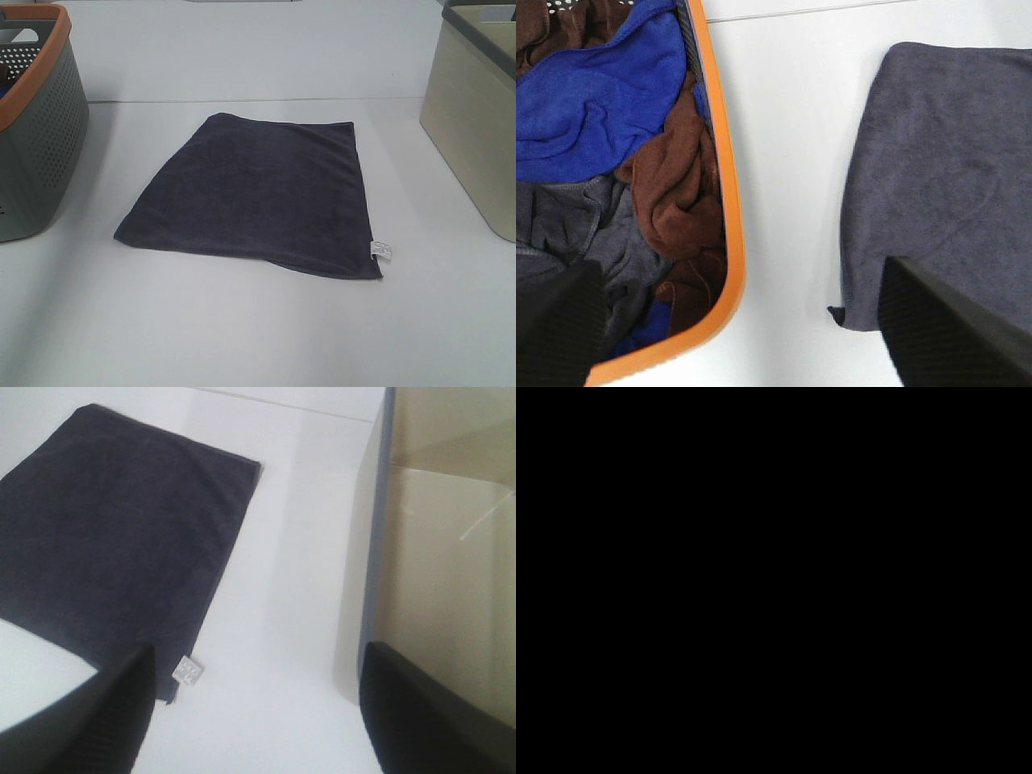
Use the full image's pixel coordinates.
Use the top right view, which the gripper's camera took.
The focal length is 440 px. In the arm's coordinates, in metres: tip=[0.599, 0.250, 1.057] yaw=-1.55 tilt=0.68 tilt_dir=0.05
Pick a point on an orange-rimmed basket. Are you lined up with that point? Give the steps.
Orange-rimmed basket: at (729, 203)
Where the gripper would land if lowered vertically: (742, 306)
Error right in the image: about -0.008 m
Error up in the image: about 0.059 m
Image right, in the arm's axes = (cos(yaw), sin(yaw)) = (cos(-1.55), sin(-1.55)) = (0.021, -1.000)
Image up, in the arm's axes = (-sin(yaw), cos(yaw)) = (1.000, 0.021)
Move = error right * image right + error up * image up = -0.008 * (0.021, -1.000) + 0.059 * (1.000, 0.021) = (0.059, 0.009) m
Target = tip + move = (0.599, 0.250) + (0.059, 0.009) = (0.658, 0.259) m
Distance to move = sqrt(0.059^2 + 0.009^2) = 0.060 m
Lined up (within 0.02 m)? 0.060 >= 0.02, so no
